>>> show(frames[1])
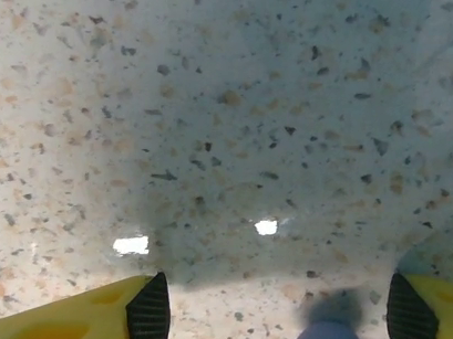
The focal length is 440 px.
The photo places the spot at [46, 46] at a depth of 3 inches.
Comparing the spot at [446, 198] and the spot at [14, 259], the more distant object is the spot at [14, 259].
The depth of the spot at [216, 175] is 4 inches.
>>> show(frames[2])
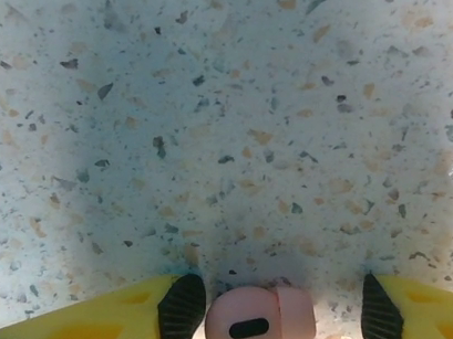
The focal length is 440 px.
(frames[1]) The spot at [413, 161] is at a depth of 3 inches.
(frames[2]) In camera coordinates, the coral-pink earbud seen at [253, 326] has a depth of 3 inches.
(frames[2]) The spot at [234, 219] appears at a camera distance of 3 inches.
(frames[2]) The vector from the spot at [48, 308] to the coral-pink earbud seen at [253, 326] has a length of 2 inches.
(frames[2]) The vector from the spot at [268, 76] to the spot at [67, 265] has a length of 2 inches.
